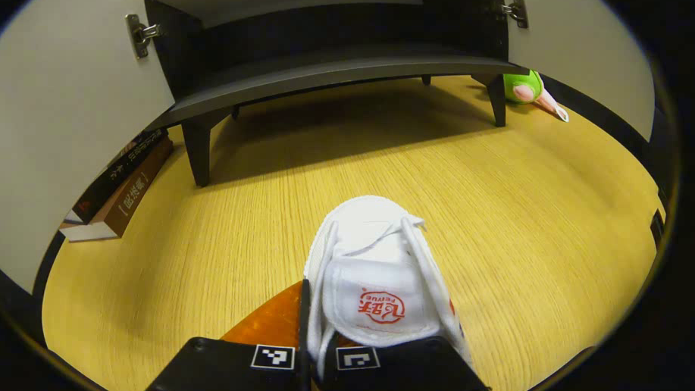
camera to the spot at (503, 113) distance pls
~295 mm
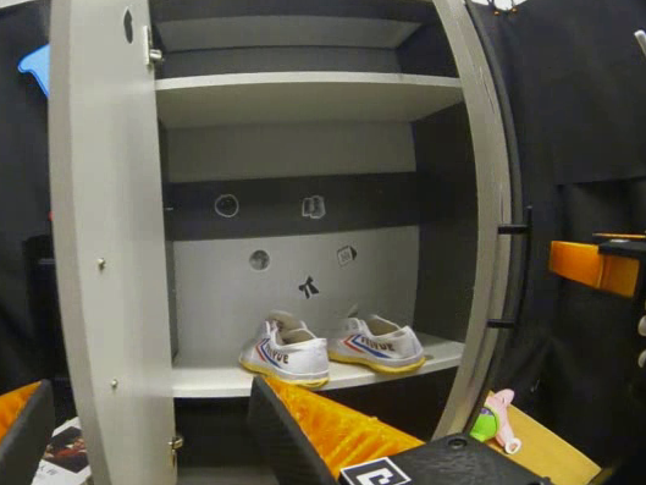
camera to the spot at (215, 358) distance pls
~631 mm
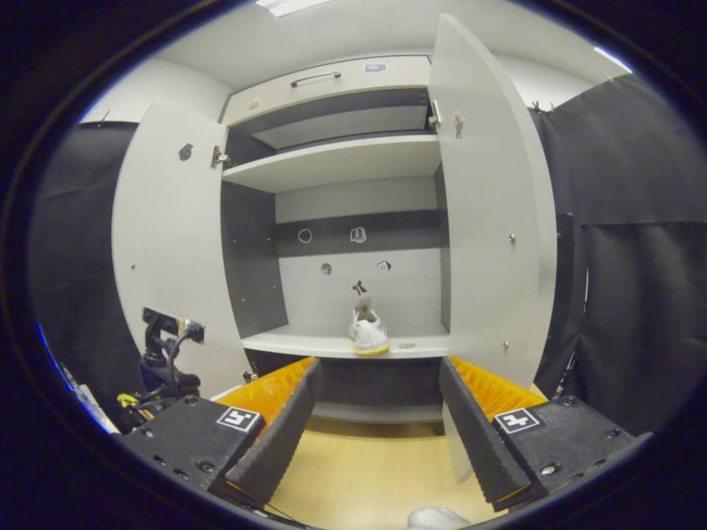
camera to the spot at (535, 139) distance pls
~100 mm
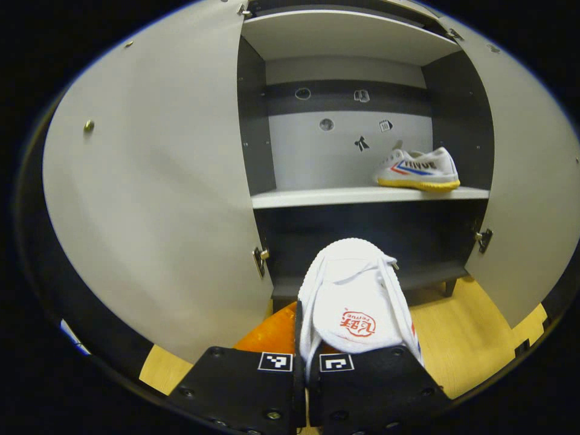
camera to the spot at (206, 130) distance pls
~186 mm
